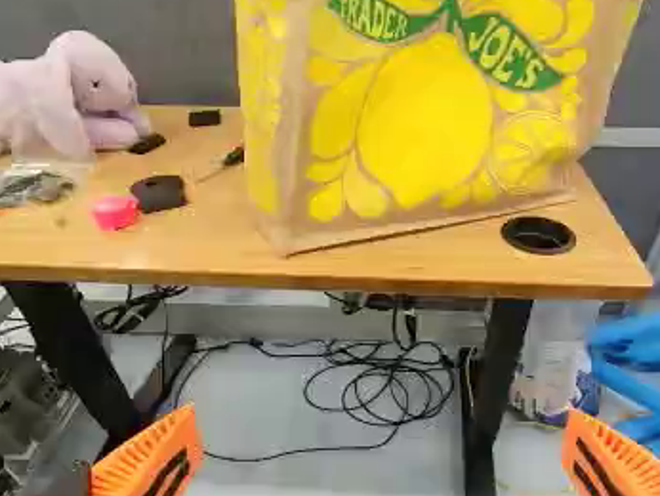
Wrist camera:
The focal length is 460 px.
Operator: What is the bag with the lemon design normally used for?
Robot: It is normally used for carrying groceries.
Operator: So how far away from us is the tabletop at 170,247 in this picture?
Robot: It's about 601 mm away.
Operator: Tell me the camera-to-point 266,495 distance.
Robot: Maybe 1015 mm.
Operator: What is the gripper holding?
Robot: The gripper isn't holding anything.
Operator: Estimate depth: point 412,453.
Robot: Point 412,453 sits about 1084 mm away.
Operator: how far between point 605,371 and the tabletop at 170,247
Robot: Close to 1105 mm.
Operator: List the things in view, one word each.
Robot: Bag, table, plush, cables, gripper
